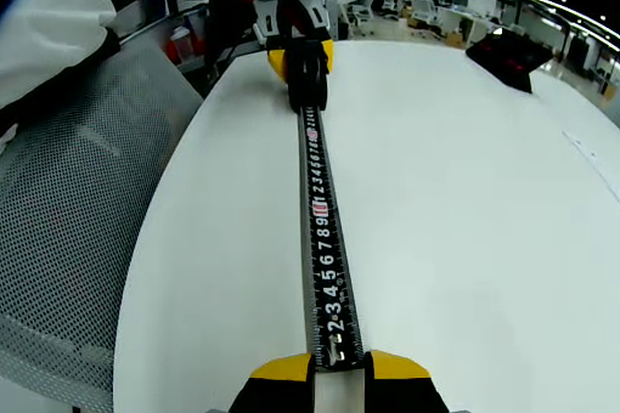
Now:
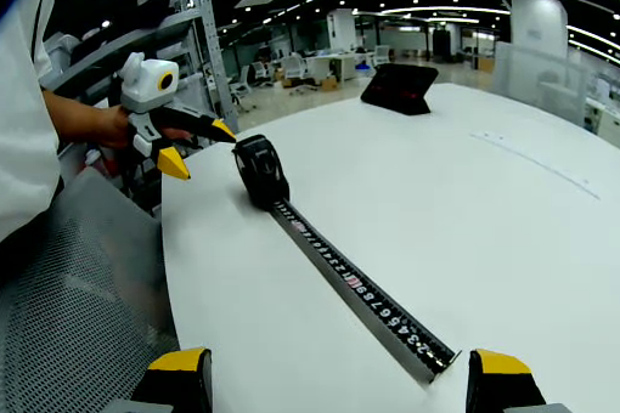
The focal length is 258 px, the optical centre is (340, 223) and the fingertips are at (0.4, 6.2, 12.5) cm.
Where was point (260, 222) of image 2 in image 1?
[284, 122]
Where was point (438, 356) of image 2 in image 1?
[344, 347]
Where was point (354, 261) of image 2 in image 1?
[337, 190]
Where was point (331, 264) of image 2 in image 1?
[311, 181]
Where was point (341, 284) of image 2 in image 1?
[305, 207]
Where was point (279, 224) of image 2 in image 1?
[297, 128]
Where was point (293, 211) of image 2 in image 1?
[317, 120]
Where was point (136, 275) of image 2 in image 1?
[152, 140]
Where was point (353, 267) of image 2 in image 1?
[331, 195]
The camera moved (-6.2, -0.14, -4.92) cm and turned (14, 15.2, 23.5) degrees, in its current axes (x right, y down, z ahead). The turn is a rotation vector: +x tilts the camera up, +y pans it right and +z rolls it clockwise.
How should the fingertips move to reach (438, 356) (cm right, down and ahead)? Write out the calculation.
Match in image 1: (344, 347)
Lens distortion: too large to triangulate
Depth by eye ≈ 14.6 cm
Right of the camera ≈ 6.5 cm
Down from the camera ≈ 8.8 cm
Offset = (right, down, depth) − fingertips = (6.5, 8.8, 14.6) − (0.4, 6.2, 12.5) = (6.1, 2.6, 2.1) cm
Would closing now pinch that exact spot? no
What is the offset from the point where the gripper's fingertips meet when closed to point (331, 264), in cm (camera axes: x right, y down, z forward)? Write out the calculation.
Match in image 1: (311, 181)
Lens distortion: small
Corrected for the turn = (311, 181) rotated by (-14, -15.2, -23.5) degrees = (237, 273)
Disparity in x = 237 − 331 = -94 px
Pixels from centre = 237 − 340 = -103 px
Depth = (focal length × move right − pixels from centre × move ahead) / disparity = (258 × (-6.2) − (-103) × (-4.92)) / (-94) = (-1599.6 − 506.76) / (-94) = -2106.36 / (-94) = 22.4 cm
Right of the camera = (x − centre x) × depth / focal length = (331 − 340) × 22.4 / 258 = -0.8 cm
Down from the camera = (y − centre y) × depth / focal length = (264 − 223) × 22.4 / 258 = 3.6 cm
Offset = (right, down, depth) − fingertips = (-0.8, 3.6, 22.4) − (0.4, 6.2, 12.5) = (-1.2, -2.6, 9.9) cm
Would closing now pinch that exact spot? no
